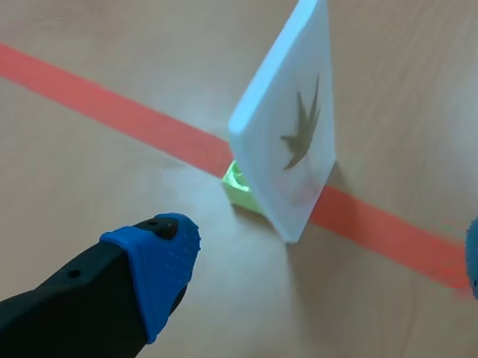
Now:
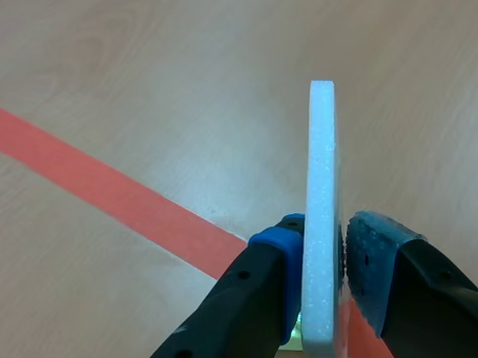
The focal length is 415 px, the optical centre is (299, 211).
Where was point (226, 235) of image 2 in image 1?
[222, 142]
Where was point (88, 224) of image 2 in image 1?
[101, 139]
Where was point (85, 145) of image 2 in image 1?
[91, 77]
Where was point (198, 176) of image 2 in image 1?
[192, 97]
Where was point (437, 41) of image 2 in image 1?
out of view
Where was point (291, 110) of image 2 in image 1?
[271, 38]
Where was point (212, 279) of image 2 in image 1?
[210, 176]
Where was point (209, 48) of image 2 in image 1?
out of view
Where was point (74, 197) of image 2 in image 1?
[86, 120]
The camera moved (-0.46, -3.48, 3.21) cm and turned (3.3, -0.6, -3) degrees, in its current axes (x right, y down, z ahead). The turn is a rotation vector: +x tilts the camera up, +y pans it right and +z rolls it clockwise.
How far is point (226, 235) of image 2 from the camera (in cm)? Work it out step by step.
Same point in image 1: (222, 142)
Lens distortion: small
Without the rotation = (222, 142) rotated by (-3.3, 0.6, 3) degrees = (230, 163)
Shift in y = 163 - 235 = -72 px
Pixels from centre = 163 - 211 = -48 px
Depth = (focal length × move down - pixels from centre × move ahead) / shift = (415 × (-3.48) - (-48) × 3.21) / (-72) = (-1444.2 - (-154.08)) / (-72) = -1290.12 / (-72) = 17.9 cm
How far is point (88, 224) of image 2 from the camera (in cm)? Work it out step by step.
Same point in image 1: (101, 139)
Lens distortion: small
Without the rotation = (101, 139) rotated by (-3.3, 0.6, 3) degrees = (111, 154)
Shift in y = 154 - 224 = -70 px
Pixels from centre = 154 - 211 = -57 px
Depth = (focal length × move down - pixels from centre × move ahead) / shift = (415 × (-3.48) - (-57) × 3.21) / (-70) = (-1444.2 - (-182.97)) / (-70) = -1261.23 / (-70) = 18.0 cm
